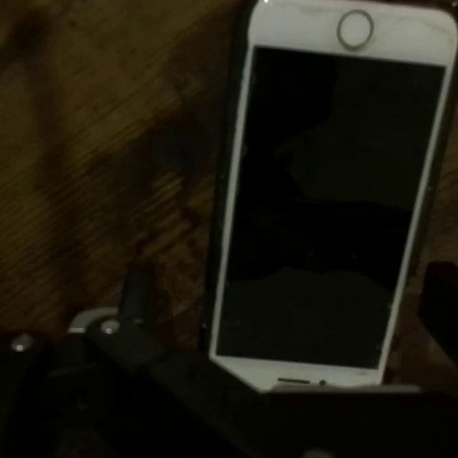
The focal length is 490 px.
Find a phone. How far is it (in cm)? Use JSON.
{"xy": [347, 64], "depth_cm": 15.1}
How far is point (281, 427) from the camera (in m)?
0.07
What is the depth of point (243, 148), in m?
0.16
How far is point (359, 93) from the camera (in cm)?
15.4
